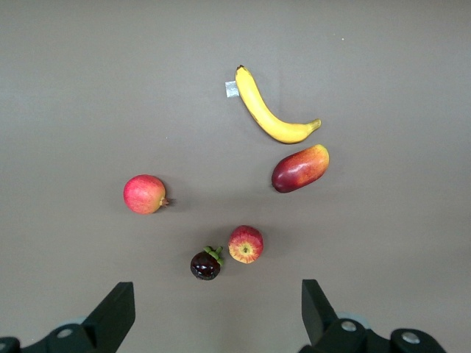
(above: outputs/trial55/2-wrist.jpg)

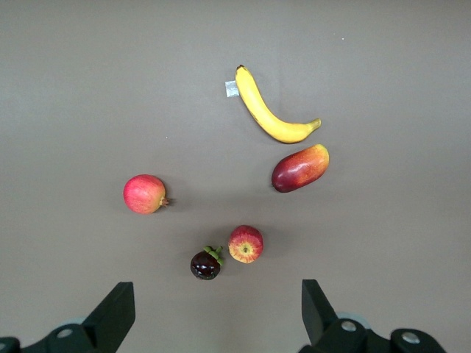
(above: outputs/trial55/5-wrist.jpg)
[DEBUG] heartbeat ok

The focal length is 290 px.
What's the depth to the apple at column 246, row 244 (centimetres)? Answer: 54.6 cm
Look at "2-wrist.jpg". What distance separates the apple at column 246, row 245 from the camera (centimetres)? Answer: 54.5 cm
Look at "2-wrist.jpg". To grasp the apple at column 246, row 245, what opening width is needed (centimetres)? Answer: 6.8 cm
